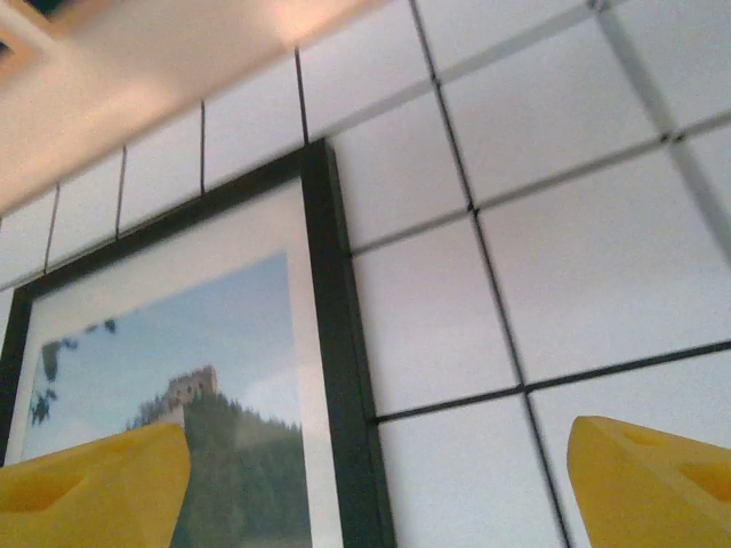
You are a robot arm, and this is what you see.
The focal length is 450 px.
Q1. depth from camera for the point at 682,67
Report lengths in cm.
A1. 22.5 centimetres or so.

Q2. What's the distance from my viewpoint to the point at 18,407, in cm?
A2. Around 37.7 centimetres.

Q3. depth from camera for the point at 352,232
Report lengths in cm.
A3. It's about 28.3 centimetres away.

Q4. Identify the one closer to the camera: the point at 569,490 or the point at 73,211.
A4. Going with the point at 569,490.

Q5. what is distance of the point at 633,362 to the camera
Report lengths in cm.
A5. Around 19.4 centimetres.

